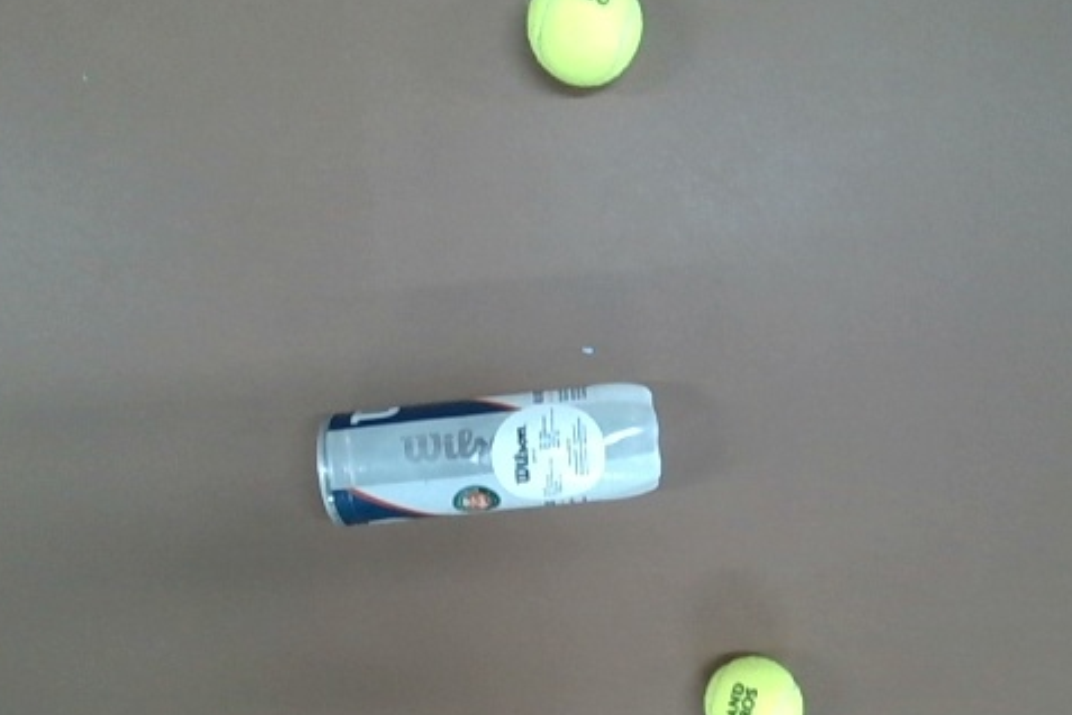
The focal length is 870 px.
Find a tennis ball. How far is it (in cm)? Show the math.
Pixel: (585, 14)
Endpoints: (527, 23), (641, 23)
Span in pixels = 641 - 527 = 114 px
True span: about 6.7 cm
Depth = focal length * true span / span in pixels = 870 * 6.7 / 114 = 51.1 cm
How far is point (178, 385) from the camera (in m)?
0.593
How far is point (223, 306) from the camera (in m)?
0.582
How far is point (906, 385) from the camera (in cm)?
59.9
